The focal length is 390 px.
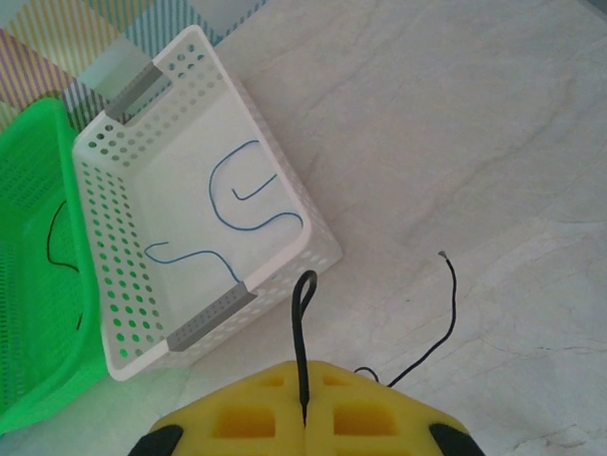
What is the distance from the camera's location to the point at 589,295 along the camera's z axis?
250 millimetres

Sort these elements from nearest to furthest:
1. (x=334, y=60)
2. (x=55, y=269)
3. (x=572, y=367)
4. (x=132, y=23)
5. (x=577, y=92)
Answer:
(x=572, y=367) < (x=577, y=92) < (x=334, y=60) < (x=132, y=23) < (x=55, y=269)

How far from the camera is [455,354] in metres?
0.275

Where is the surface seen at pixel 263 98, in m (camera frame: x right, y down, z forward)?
(-0.044, -0.144, 0.441)

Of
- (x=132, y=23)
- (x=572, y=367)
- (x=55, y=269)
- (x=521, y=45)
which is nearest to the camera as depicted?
(x=572, y=367)

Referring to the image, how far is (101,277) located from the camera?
359 millimetres

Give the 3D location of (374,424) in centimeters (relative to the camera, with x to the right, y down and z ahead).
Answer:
(1.3, 3.6, 7.1)

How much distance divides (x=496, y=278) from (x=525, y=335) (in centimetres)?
4.1

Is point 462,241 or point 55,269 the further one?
point 55,269

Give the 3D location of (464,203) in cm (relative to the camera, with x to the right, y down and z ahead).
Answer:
(12.4, -1.8, 30.4)

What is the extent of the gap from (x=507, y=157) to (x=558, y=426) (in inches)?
7.26

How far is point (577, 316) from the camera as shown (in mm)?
249

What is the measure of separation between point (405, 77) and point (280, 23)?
0.191m

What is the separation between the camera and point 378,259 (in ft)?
1.059

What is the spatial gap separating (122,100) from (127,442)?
36.0 cm

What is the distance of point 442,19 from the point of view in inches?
14.32

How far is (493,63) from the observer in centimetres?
32.7

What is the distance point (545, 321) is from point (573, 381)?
0.038 metres

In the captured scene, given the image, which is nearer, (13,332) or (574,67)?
(574,67)

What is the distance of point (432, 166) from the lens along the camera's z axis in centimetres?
32.5

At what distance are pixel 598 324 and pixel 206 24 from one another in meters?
0.527

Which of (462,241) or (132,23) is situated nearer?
(462,241)

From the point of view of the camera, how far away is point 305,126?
401 millimetres
